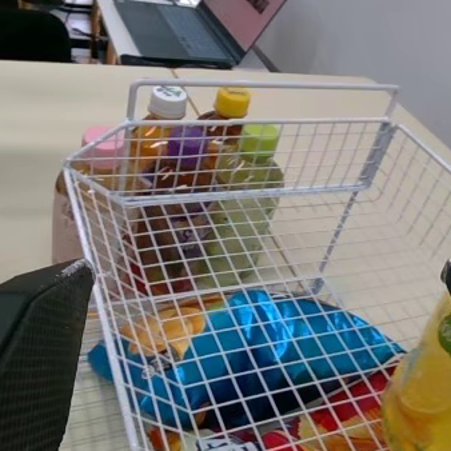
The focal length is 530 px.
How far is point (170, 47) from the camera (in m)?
1.085
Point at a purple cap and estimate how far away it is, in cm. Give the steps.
Pixel: (191, 140)
Endpoints: (168, 146), (207, 146)
Size in pixels = 207 − 168 = 39 px
Actual size ≈ 2.8 cm
Distance = focal length × actual size / size in pixels = 530 × 2.8 / 39 = 38.1 cm
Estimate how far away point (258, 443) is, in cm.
28.7
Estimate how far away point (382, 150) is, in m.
0.377
